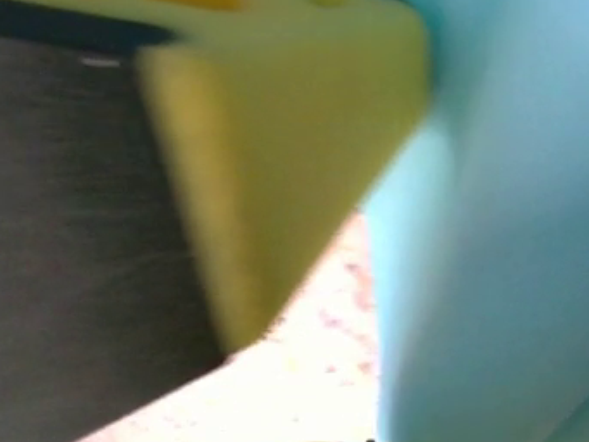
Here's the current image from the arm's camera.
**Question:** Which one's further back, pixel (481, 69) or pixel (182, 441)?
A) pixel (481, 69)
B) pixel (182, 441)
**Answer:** B

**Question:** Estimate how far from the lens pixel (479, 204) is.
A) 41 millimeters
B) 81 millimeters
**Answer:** B

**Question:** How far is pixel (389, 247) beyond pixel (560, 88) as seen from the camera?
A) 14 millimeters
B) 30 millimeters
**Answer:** B

